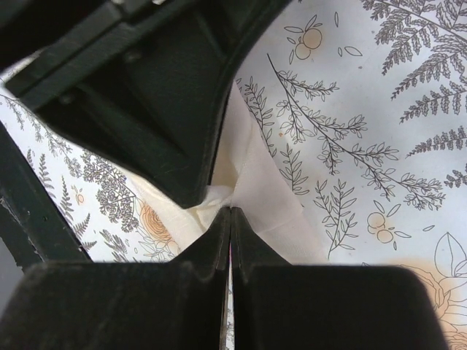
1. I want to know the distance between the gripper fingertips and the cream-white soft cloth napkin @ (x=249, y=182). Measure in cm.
1.9
